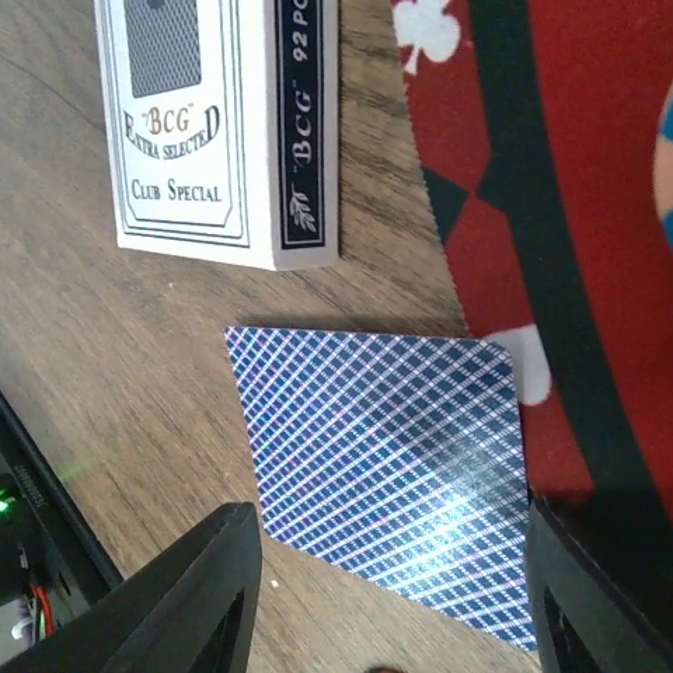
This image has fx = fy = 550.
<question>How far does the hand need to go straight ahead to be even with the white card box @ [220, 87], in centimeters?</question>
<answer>4.1 centimetres.</answer>
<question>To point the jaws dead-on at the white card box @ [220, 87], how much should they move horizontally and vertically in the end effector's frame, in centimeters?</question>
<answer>3.3 centimetres to the left / 7.1 centimetres up.</answer>
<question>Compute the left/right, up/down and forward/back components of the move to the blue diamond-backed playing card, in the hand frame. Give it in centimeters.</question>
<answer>0.2 centimetres to the left / 0.4 centimetres up / 2.3 centimetres forward.</answer>
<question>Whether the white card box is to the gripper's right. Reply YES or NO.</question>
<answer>NO.</answer>
